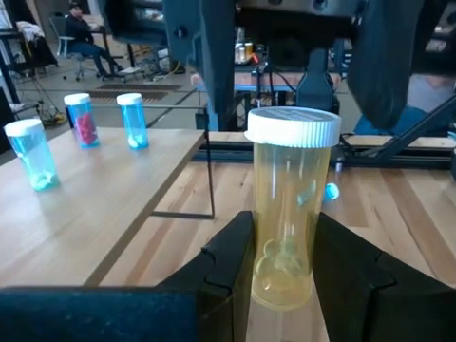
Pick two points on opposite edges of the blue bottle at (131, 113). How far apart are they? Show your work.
Real size ≈ 6.5 cm
Endpoints: (128, 93), (137, 149)
Size in pixels = √((137 − 128)² + (149 − 93)²) = 57 px
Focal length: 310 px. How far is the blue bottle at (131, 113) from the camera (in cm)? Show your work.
Distance from the camera = focal length × real size ÷ size in pixels = 310 × 6.5 ÷ 57 = 35.4 cm
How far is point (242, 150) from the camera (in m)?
0.684
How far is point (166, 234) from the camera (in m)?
0.453
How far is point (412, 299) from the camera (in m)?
0.050
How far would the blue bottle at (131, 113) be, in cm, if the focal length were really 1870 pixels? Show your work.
Distance from the camera = focal length × real size ÷ size in pixels = 1870 × 6.5 ÷ 57 = 213.2 cm
